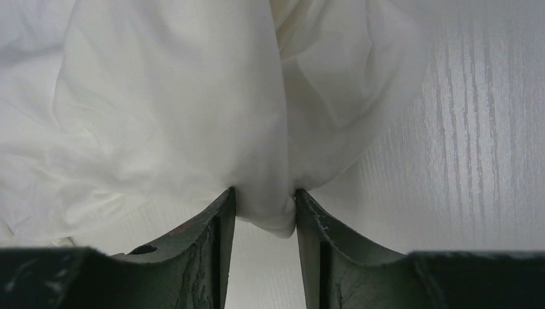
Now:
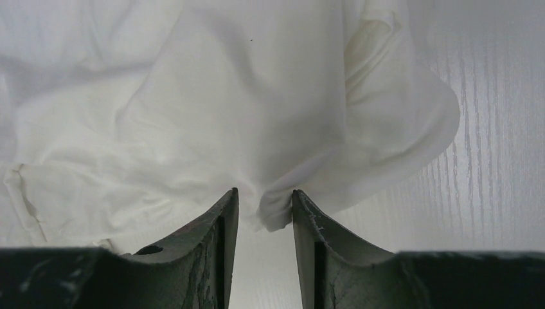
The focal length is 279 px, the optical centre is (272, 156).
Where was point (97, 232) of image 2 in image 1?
[53, 230]
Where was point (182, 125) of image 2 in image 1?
[115, 107]
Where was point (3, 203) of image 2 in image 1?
out of view
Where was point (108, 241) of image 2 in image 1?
[69, 240]
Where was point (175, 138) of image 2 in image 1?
[113, 124]
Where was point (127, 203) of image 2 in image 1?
[79, 199]
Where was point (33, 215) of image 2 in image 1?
out of view
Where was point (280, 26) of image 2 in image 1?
out of view
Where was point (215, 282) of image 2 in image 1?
on the gripper
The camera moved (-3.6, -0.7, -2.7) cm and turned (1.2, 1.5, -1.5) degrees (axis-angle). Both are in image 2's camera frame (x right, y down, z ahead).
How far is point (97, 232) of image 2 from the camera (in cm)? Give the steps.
Same point in image 1: (53, 230)
Lens distortion: small
Corrected for the turn = (53, 230) rotated by (-1.2, -1.5, 1.5) degrees = (38, 232)
Shift in x = 38 - 97 = -59 px
Pixels from centre = 38 - 272 = -234 px
Depth = (focal length * move right - pixels from centre * move ahead) / shift = (279 * (-3.6) - (-234) * (-2.7)) / (-59) = (-1004.4 - 631.8) / (-59) = -1636.2 / (-59) = 27.7 cm
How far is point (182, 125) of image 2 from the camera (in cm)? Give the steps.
Same point in image 1: (115, 107)
Lens distortion: small
Corrected for the turn = (115, 107) rotated by (-1.2, -1.5, 1.5) degrees = (107, 108)
Shift in x = 107 - 182 = -75 px
Pixels from centre = 107 - 272 = -165 px
Depth = (focal length * move right - pixels from centre * move ahead) / shift = (279 * (-3.6) - (-165) * (-2.7)) / (-75) = (-1004.4 - 445.5) / (-75) = -1449.9 / (-75) = 19.3 cm
